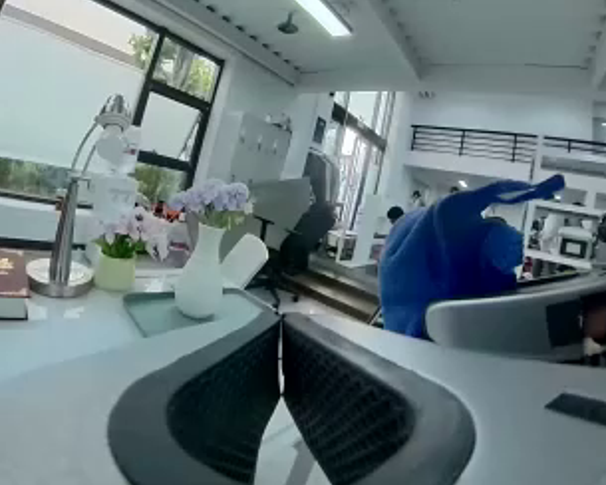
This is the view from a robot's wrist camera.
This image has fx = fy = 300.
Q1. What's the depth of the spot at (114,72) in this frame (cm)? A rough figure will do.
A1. About 238 centimeters.

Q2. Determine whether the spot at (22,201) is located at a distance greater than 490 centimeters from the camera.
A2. No.

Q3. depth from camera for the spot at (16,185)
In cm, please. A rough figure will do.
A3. About 207 centimeters.

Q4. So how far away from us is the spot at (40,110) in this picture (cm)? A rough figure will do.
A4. About 199 centimeters.

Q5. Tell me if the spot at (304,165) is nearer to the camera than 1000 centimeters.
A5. Yes.

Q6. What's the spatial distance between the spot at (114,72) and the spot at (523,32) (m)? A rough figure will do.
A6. About 4.00 meters.

